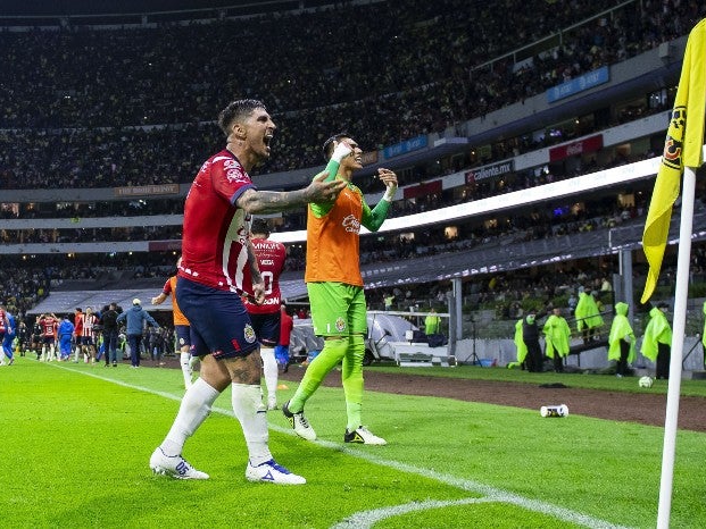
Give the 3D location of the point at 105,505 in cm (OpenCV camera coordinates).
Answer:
(-121, 118, 432)

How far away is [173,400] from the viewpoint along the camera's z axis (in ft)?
39.5

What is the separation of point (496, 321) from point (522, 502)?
2540 centimetres

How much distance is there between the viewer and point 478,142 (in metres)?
51.3

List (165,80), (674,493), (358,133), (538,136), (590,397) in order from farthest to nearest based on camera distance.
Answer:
(165,80), (358,133), (538,136), (590,397), (674,493)

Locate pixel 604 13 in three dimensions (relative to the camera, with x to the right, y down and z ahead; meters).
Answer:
(12.57, -12.60, 44.42)

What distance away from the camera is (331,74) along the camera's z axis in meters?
64.3

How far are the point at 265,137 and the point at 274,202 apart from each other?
103 centimetres

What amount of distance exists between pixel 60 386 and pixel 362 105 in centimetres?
4728

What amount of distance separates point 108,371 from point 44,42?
5908cm

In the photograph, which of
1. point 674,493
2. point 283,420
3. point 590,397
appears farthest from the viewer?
point 590,397

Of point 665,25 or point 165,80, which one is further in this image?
point 165,80

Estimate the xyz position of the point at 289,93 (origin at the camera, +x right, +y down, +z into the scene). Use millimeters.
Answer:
(-4702, -12633, 65255)

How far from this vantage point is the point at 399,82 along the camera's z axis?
5877 centimetres

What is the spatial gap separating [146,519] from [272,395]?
6.41 metres

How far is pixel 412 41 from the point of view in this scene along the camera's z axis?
198 ft

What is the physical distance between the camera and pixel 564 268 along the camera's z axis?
145ft

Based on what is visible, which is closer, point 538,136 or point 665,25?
point 665,25

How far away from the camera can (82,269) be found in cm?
7115

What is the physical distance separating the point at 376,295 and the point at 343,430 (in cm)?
4604

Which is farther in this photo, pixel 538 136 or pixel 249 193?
pixel 538 136

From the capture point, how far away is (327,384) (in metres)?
17.7

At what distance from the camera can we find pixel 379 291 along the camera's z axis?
54058 millimetres
